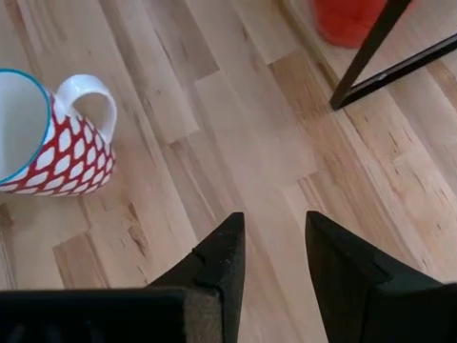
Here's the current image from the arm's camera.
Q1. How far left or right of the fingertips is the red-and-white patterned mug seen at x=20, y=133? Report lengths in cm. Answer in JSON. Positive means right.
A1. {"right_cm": -19.1}

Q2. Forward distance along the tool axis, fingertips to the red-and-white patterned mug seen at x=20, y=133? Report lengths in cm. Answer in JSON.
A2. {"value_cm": 14.0}

